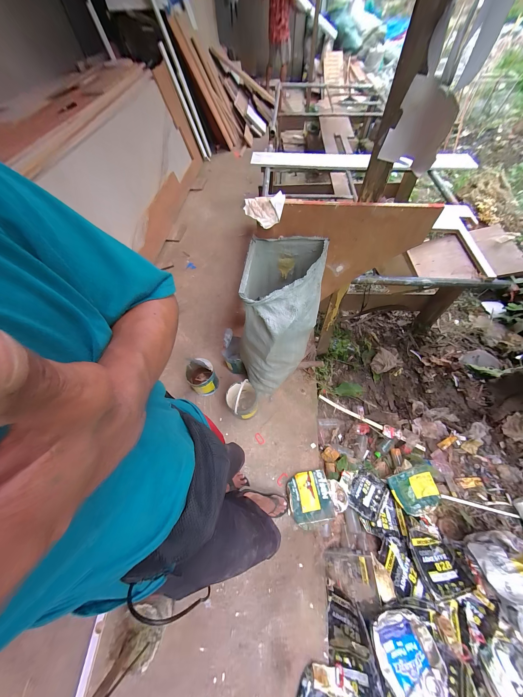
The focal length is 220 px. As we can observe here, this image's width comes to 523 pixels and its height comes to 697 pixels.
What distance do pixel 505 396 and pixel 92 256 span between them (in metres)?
1.91

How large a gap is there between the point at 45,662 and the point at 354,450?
154.5 cm

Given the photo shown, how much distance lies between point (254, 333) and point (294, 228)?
422 millimetres

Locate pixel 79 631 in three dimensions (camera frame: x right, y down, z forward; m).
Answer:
(-0.721, 1.124, 0.874)

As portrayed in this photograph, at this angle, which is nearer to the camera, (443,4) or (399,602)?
(443,4)

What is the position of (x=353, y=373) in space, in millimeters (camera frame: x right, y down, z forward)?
(646, 174, 1543)

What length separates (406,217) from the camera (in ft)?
2.39

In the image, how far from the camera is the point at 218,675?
82.4cm

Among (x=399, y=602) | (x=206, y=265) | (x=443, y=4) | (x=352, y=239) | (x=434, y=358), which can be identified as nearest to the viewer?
(x=443, y=4)

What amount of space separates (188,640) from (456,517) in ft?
4.52

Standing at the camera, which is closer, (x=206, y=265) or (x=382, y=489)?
(x=382, y=489)

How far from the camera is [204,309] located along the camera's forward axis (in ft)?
5.66

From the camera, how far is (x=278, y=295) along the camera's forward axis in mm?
833

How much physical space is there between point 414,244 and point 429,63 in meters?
0.45

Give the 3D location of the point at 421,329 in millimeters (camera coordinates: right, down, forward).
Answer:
(1124, -133, 1542)

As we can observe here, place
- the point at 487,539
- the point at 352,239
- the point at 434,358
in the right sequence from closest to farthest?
the point at 352,239, the point at 487,539, the point at 434,358

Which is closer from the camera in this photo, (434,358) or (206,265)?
(434,358)

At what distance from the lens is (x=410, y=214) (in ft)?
2.37

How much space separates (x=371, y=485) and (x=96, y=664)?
1357 mm

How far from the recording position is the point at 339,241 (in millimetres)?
843

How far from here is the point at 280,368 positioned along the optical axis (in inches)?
44.05

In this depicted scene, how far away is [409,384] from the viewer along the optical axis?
150.8 cm

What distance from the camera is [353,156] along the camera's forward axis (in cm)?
159.8
